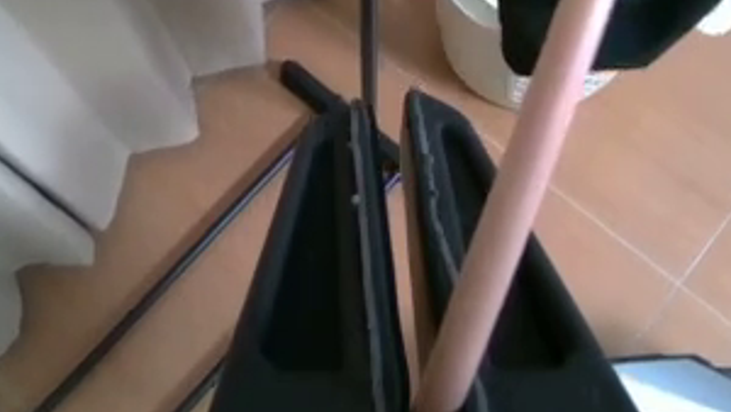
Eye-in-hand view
Q: depth of the point at 646,332
A: The camera is 1.24 meters from the point at 646,332.
Q: The point at 420,79 to the point at 598,266, how far?
A: Best guess: 0.43 meters.
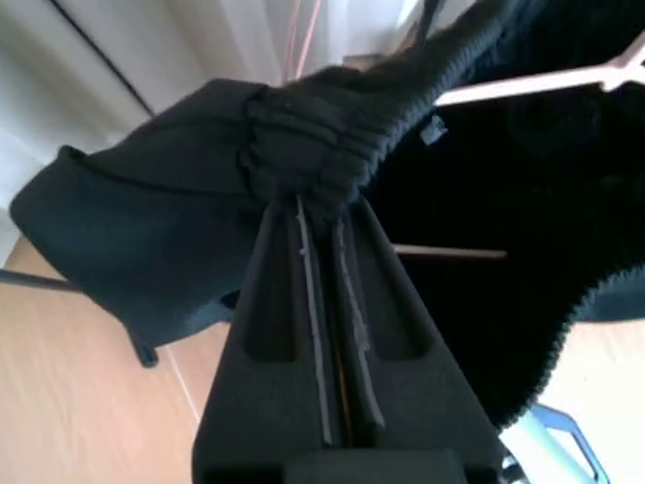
Q: depth of the point at 75,340
A: The camera is 1.22 meters from the point at 75,340.
Q: The point at 49,483 to the point at 75,340, how far?
A: Best guess: 0.33 meters.
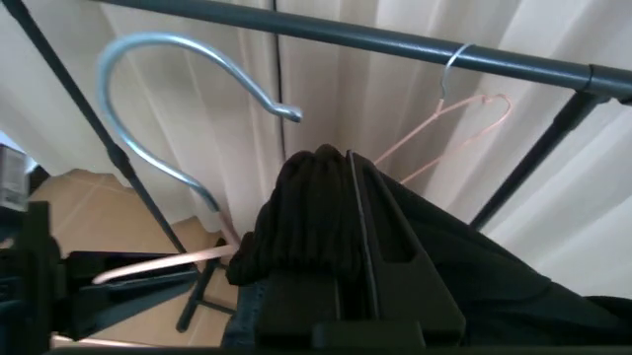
Q: depth of the point at 254,210
A: The camera is 1.19 meters from the point at 254,210.
Q: The point at 215,330 to the point at 576,221, how far?
A: Best guess: 1.19 meters.
